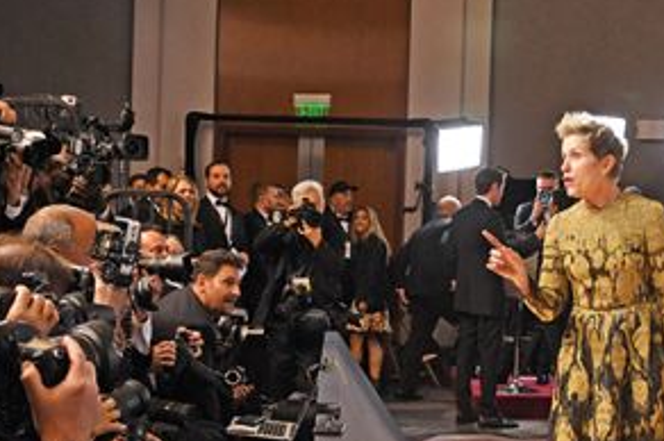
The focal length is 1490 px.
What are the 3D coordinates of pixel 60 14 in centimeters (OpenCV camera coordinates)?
(-227, -171, 1241)

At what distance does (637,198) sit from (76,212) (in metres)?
1.75

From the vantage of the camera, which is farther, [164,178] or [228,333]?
[164,178]

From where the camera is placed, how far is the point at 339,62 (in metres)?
12.7

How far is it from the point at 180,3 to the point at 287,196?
263 centimetres

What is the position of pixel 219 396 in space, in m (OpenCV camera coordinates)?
(-0.39, 0.61, 5.08)

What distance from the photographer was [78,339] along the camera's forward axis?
7.88 ft

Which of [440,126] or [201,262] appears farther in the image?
[440,126]

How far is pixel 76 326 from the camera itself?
266 cm

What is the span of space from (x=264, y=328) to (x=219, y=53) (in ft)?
17.9

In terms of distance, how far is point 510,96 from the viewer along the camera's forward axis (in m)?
12.8

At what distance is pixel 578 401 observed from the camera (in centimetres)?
449

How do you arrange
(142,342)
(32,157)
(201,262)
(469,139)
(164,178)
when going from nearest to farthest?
(32,157)
(142,342)
(201,262)
(164,178)
(469,139)

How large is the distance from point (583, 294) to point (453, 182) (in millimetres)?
8143

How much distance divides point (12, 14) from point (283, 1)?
2.26 metres

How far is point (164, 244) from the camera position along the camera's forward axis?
5.36 metres

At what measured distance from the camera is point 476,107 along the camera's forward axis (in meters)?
12.7

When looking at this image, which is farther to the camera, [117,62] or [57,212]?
[117,62]

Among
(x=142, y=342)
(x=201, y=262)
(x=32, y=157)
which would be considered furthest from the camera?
(x=201, y=262)

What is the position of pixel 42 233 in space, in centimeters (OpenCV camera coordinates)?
(-72, 3, 368)

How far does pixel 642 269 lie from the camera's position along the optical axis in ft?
14.8

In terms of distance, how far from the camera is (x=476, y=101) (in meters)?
12.7

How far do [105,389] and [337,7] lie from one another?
33.7ft
